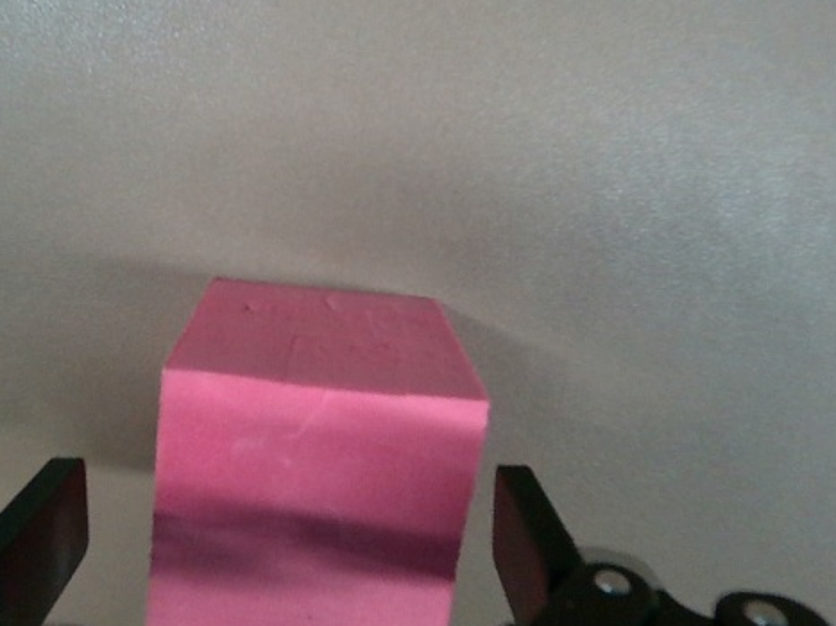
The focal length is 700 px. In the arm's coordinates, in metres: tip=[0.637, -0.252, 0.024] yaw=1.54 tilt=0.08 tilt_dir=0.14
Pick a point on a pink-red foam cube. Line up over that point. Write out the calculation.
Pink-red foam cube: pixel (315, 492)
Going straight down, the gripper lands at: (291, 500)
Gap right in the picture ≈ 0.006 m
Gap up in the picture ≈ 0.020 m
Picture right, in the arm's axes = (cos(yaw), sin(yaw)) = (cos(1.54), sin(1.54)) = (0.031, 1.000)
Picture up, in the arm's axes = (-sin(yaw), cos(yaw)) = (-1.000, 0.031)
Move = gap right * picture right + gap up * picture up = 0.006 * (0.031, 1.000) + 0.020 * (-1.000, 0.031) = (-0.020, 0.007) m
Goal = tip + move = (0.637, -0.252) + (-0.020, 0.007) = (0.617, -0.245) m
Distance to move = sqrt((-0.020)^2 + 0.007^2) = 0.021 m
Lined up already (within 0.02 m)? 0.021 >= 0.02, so no
